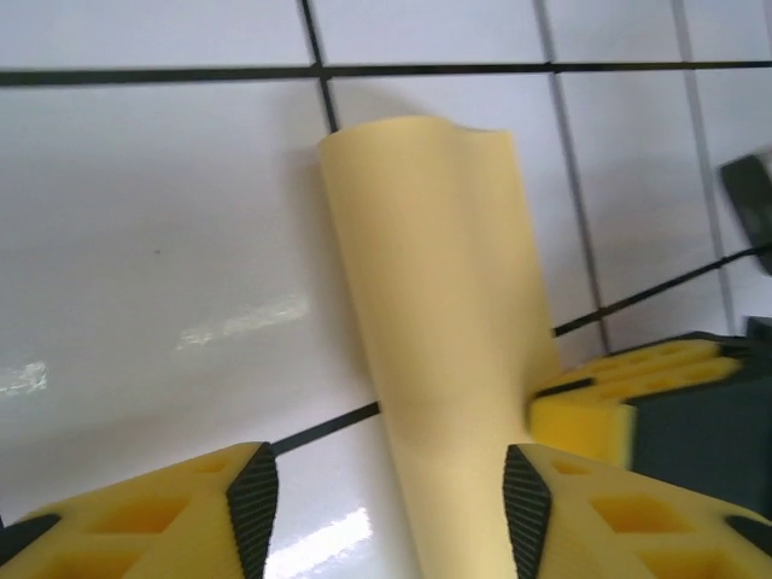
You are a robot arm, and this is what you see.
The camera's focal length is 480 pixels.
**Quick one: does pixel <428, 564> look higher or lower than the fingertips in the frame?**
Lower.

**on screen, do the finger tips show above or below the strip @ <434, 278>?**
Below.

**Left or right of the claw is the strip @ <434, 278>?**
Right.

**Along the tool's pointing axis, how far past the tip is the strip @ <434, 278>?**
Around 2.3in.

